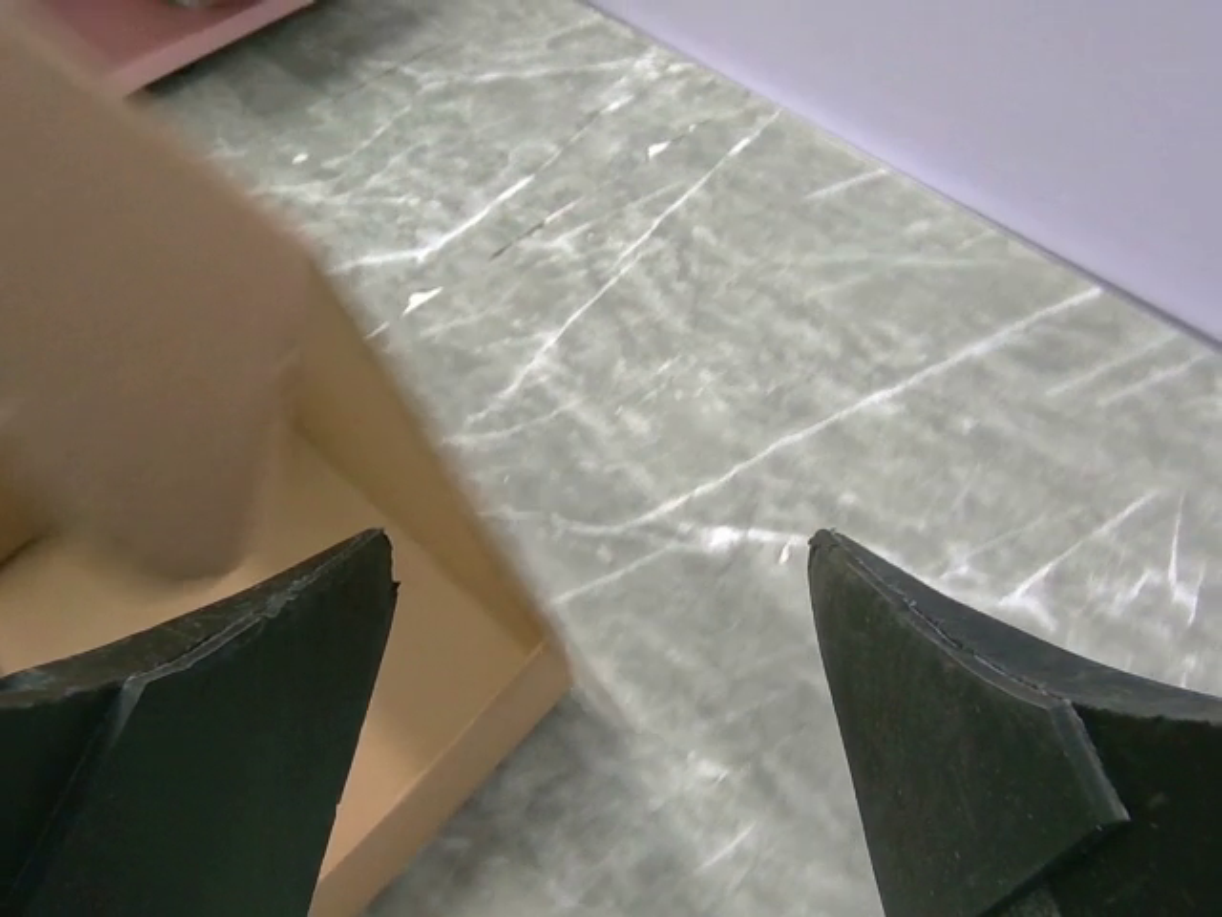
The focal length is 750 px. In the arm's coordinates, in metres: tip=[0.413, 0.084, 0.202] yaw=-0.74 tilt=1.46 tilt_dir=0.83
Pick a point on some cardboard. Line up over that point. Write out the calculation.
Cardboard: at (325, 469)
Spot straight below the gripper: (633, 754)
Offset right in the picture ~ -0.155 m
Offset up in the picture ~ 0.135 m
Picture right, in the arm's axes = (cos(yaw), sin(yaw)) = (cos(-0.74), sin(-0.74)) = (0.738, -0.674)
Picture up, in the arm's axes = (-sin(yaw), cos(yaw)) = (0.674, 0.738)
Move = offset right * picture right + offset up * picture up = -0.155 * (0.738, -0.674) + 0.135 * (0.674, 0.738) = (-0.023, 0.204) m
New position = tip + move = (0.413, 0.084) + (-0.023, 0.204) = (0.390, 0.288) m
Distance to move = sqrt((-0.023)**2 + 0.204**2) = 0.205 m
Already lined up (within 0.02 m)? 0.205 >= 0.02, so no
